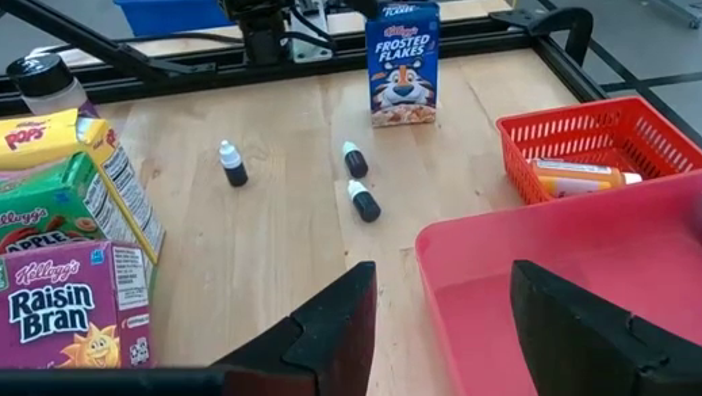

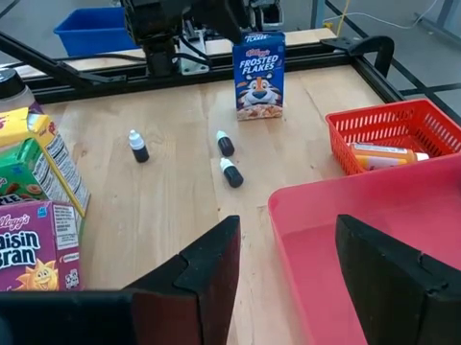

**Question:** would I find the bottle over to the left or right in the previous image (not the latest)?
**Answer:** Left

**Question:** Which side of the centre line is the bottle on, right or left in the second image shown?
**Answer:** Left

